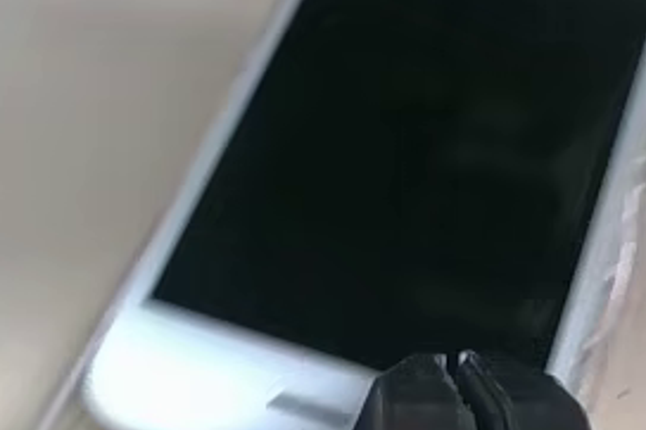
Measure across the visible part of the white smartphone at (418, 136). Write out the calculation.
Physical span ≈ 5.8 cm
Endpoints: (250, 57), (626, 234)
Span in pixels = √((626 − 250)² + (234 − 57)²) = 416 px
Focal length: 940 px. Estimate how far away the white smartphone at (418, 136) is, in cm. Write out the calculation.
Distance from the camera = focal length × physical span / span in pixels = 940 × 5.8 / 416 = 13.1 cm
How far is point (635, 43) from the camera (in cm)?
13.0
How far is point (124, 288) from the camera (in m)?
0.12
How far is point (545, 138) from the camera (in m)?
0.12
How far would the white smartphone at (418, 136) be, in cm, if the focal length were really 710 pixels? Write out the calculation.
Distance from the camera = focal length × physical span / span in pixels = 710 × 5.8 / 416 = 9.9 cm
